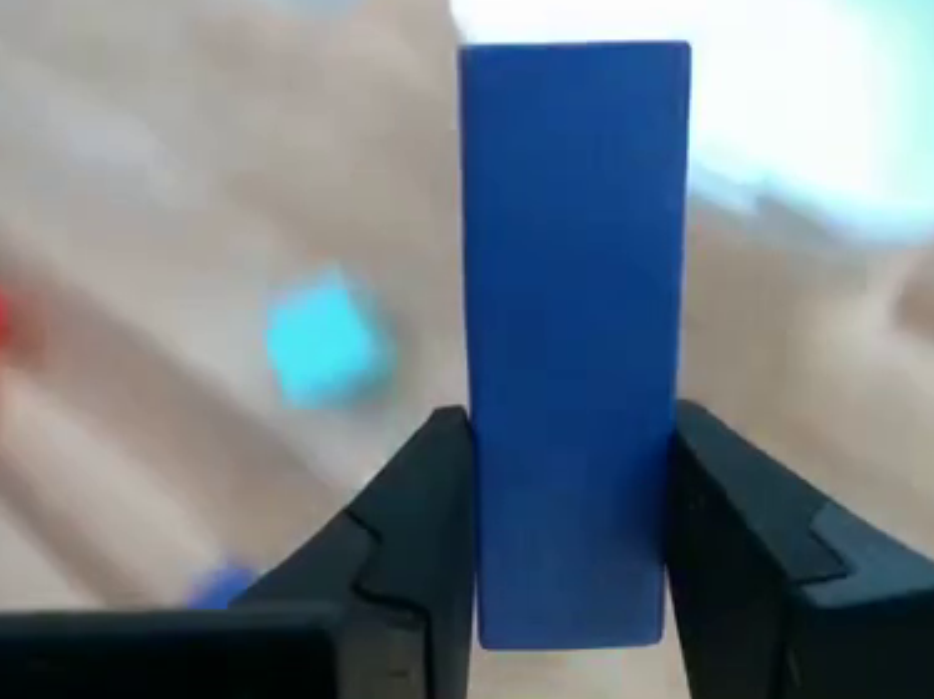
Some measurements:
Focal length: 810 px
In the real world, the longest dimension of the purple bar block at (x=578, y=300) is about 7 cm.
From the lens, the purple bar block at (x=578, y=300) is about 9 cm away.
